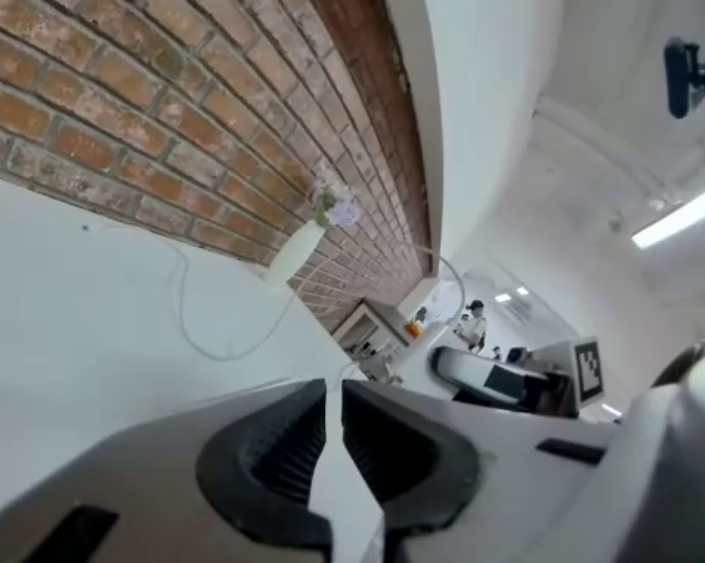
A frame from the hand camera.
[request] What's the range from the camera to the point at (469,226), in m? Just the number.
[reply] 2.23
[request] What's the range from the camera to the point at (293,339), in m? Just the number.
[reply] 0.47
[request] What's the range from the camera to the point at (414,263), in m? Just the number.
[reply] 2.09
